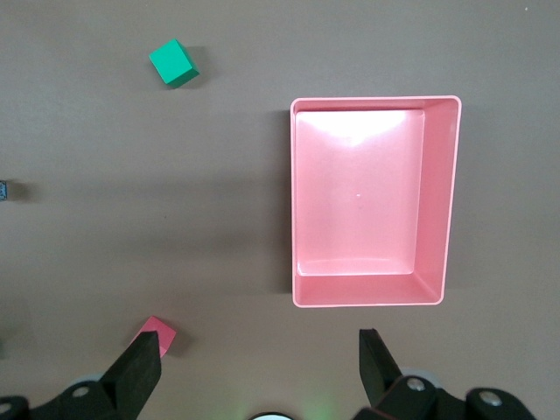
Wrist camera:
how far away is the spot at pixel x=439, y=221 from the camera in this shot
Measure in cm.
Maybe 53.9 centimetres.
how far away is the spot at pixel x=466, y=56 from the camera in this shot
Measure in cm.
Maybe 54.9 centimetres.
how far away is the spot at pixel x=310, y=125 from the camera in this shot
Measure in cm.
Maybe 57.4 centimetres.
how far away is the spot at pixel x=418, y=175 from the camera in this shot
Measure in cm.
Maybe 59.3 centimetres.
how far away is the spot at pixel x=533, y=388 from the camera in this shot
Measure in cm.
Maybe 69.2 centimetres.
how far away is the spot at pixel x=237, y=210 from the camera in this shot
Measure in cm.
Maybe 61.2 centimetres.
